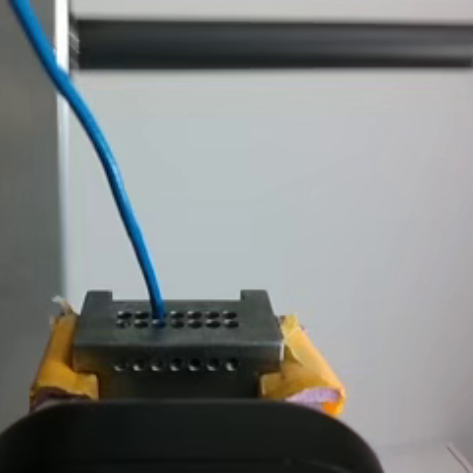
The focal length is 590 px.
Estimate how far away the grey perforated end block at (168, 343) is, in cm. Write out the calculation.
True size ~ 4.0 cm
Edge pixels: (73, 343), (280, 343)
Size in pixels = 280 - 73 = 207 px
Depth = focal length * true size / size in pixels = 590 * 4.0 / 207 = 11.4 cm
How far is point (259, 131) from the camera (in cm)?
104.1
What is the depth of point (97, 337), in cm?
11.7
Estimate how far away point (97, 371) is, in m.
0.116
